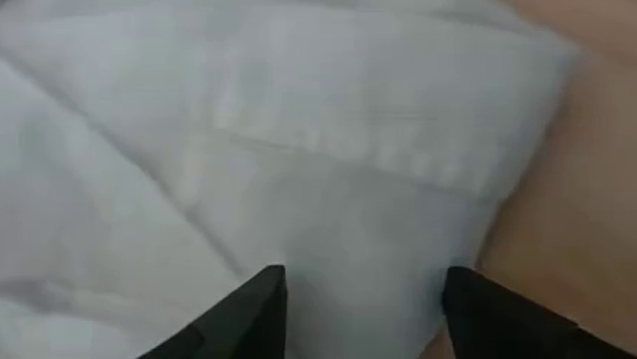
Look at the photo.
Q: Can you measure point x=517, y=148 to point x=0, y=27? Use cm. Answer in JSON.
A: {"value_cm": 17.1}
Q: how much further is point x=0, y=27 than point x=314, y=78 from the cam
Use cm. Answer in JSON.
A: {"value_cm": 4.2}
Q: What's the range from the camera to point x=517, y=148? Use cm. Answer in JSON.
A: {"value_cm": 11.2}
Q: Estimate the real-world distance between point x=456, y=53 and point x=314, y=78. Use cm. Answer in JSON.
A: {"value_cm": 3.6}
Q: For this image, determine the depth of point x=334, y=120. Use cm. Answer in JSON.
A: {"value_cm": 12.2}
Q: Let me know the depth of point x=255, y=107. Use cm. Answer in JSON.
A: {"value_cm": 13.0}
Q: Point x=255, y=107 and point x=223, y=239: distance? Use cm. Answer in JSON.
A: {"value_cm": 3.7}
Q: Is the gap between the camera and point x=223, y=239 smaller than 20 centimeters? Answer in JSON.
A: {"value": true}
